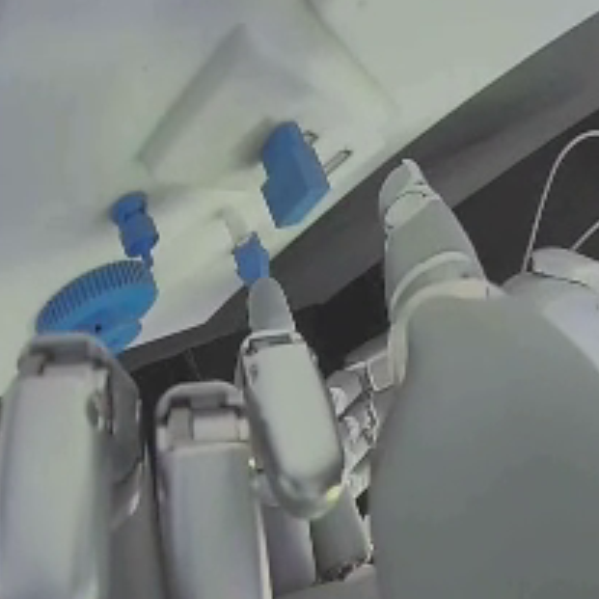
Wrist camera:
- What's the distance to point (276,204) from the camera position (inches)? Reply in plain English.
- Somewhere near 5.8 inches.
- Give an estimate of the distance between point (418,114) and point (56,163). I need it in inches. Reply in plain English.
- Somewhere around 7.0 inches.
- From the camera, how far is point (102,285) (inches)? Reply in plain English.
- Approximately 6.6 inches.
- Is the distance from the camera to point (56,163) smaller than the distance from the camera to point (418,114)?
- Yes.
